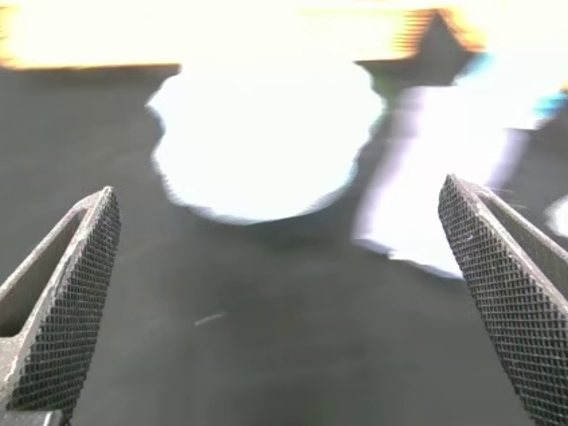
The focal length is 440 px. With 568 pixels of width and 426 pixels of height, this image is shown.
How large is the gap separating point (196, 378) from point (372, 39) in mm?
371

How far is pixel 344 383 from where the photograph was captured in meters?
0.288

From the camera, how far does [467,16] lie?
559 mm

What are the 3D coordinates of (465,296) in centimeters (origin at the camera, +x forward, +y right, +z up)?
(34.9, 13.9, -6.4)

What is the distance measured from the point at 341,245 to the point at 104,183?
0.191 meters

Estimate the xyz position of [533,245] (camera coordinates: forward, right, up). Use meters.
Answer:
(0.098, 0.054, -0.007)

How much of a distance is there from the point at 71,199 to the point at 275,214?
0.153 meters

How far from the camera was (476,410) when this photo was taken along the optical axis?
0.302 m

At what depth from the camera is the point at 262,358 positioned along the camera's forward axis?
0.283m

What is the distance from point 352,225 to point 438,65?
0.256 meters

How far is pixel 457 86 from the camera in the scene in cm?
48.7

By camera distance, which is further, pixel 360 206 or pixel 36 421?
pixel 360 206

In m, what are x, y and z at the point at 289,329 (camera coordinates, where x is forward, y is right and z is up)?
(0.298, 0.003, -0.080)

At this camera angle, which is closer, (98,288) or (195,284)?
(98,288)

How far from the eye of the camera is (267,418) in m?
0.264

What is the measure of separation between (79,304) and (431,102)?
382 mm

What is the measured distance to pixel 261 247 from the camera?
0.327m

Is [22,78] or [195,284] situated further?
[22,78]

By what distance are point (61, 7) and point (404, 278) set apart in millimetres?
359

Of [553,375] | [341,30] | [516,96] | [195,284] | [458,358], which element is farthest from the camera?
[516,96]

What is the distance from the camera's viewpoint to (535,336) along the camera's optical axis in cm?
8.8

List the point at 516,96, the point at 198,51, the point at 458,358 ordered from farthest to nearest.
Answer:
1. the point at 516,96
2. the point at 198,51
3. the point at 458,358

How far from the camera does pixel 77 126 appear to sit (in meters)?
0.346
